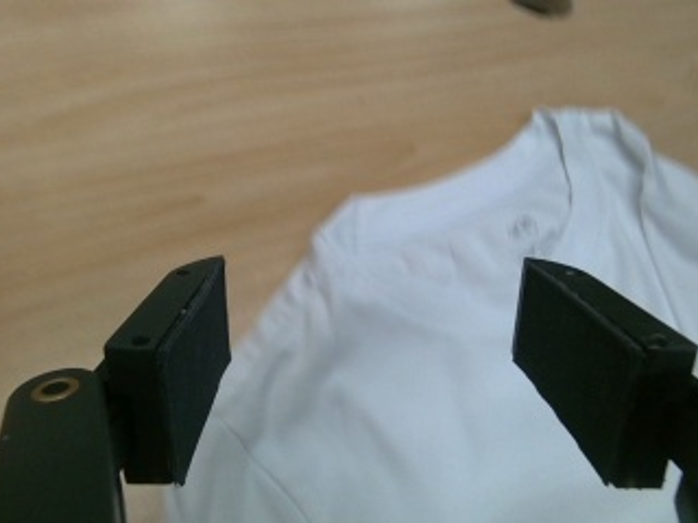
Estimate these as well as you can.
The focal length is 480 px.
Prompt: How far into the scene is the spot at <31, 181>, counting from the camera? In cm, please. Roughly is fine. Use a full sentence.
Response: In this image, the depth of the spot at <31, 181> is roughly 18 cm.

Prompt: Depth comparison between the spot at <439, 397> and the spot at <273, 49>: which is farther? Use a full sentence.
Response: Comparing the spot at <273, 49> and the spot at <439, 397>, the more distant object is the spot at <273, 49>.

Prompt: So how far away from us is the spot at <500, 238> in this picture? In cm, please. Roughly is fine. Use a full sentence.
Response: From the lens, the spot at <500, 238> is about 20 cm away.

Prompt: Camera-to-spot at <696, 338> range? In cm, please. Roughly is fine. Use a full sentence.
Response: The z-distance from the camera to the spot at <696, 338> is 19 cm.

Prompt: Which is farther from the spot the photo was taken from, the spot at <446, 367> or the spot at <66, 20>? Use a full sentence.
Response: Given the spot at <446, 367> and the spot at <66, 20>, the farther one from the lens is the spot at <66, 20>.

Prompt: Quick check: how far is the spot at <446, 367> from the spot at <31, 181>? In cm, please. Roughly is fine. Use a full sentence.
Response: The distance of the spot at <446, 367> from the spot at <31, 181> is about 17 cm.

